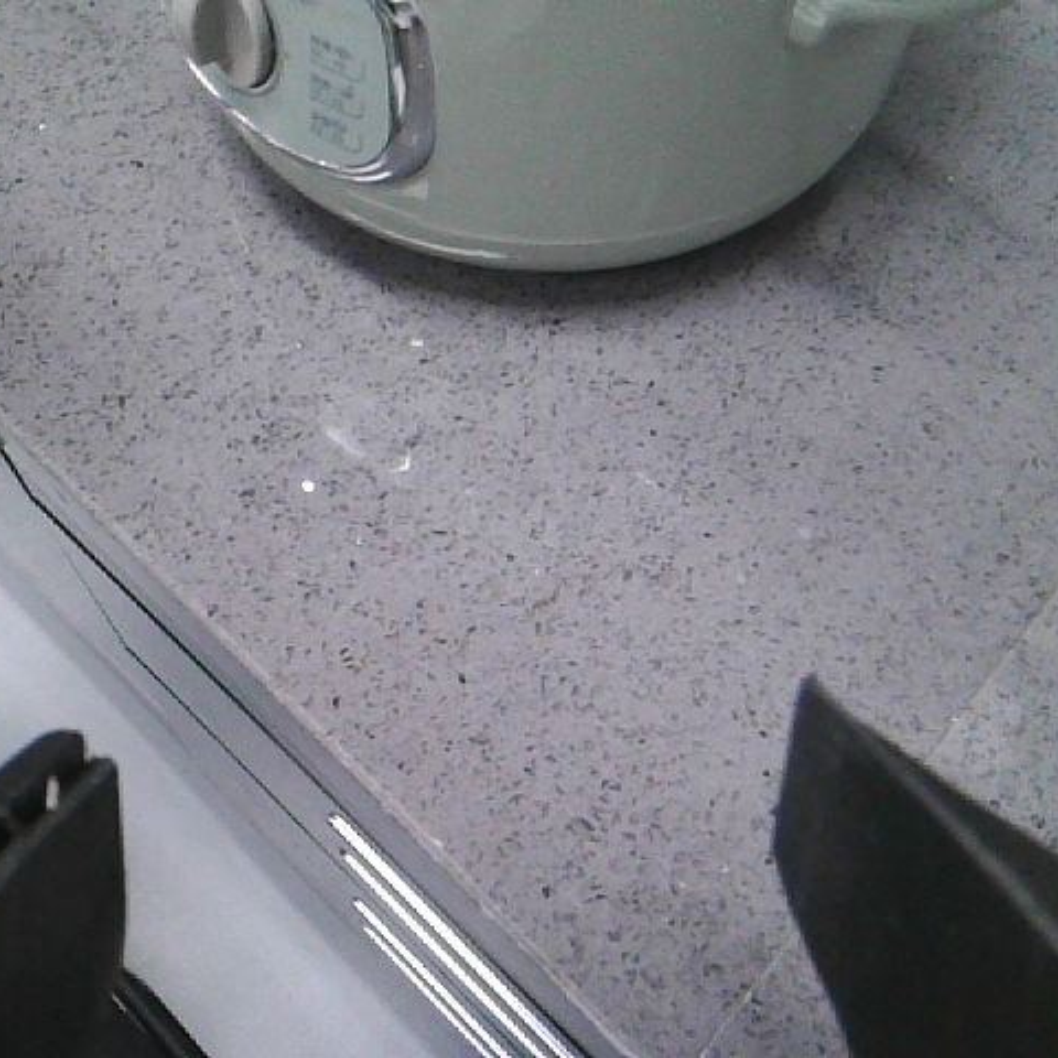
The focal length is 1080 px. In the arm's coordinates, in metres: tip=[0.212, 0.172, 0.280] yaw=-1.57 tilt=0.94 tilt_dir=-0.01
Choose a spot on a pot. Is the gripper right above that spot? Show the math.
Pot: pixel (609, 113)
Going straight down, the gripper lands at: (442, 1027)
Error right in the picture ≈ 0.046 m
Error up in the picture ≈ 0.204 m
Picture right, in the arm's axes = (cos(yaw), sin(yaw)) = (cos(-1.57), sin(-1.57)) = (0.001, -1.000)
Picture up, in the arm's axes = (-sin(yaw), cos(yaw)) = (1.000, 0.001)
Move = error right × picture right + error up × picture up = 0.046 × (0.001, -1.000) + 0.204 × (1.000, 0.001) = (0.204, -0.046) m
New position = tip + move = (0.212, 0.172) + (0.204, -0.046) = (0.416, 0.126) m
Length of the move = √(0.204² + (-0.046)²) = 0.209 m
Lined up (within 0.02 m)? 0.209 ≥ 0.02, so no
